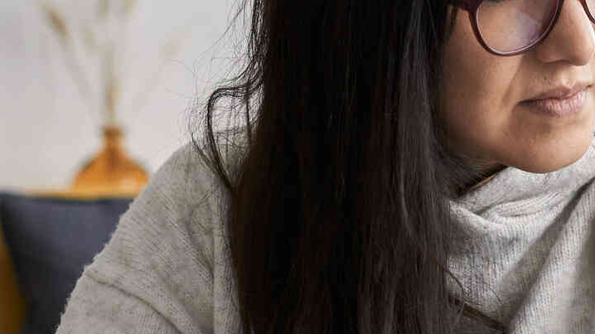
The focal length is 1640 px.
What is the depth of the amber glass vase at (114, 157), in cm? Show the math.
Edges: (73, 177), (148, 176)
Actual size: about 15.9 cm
Size in pixels = sqrt((148 - 73)^2 + (177 - 176)^2) = 75 px
Distance from the camera = focal length * actual size / size in pixels = 1640 * 15.9 / 75 = 347.7 cm
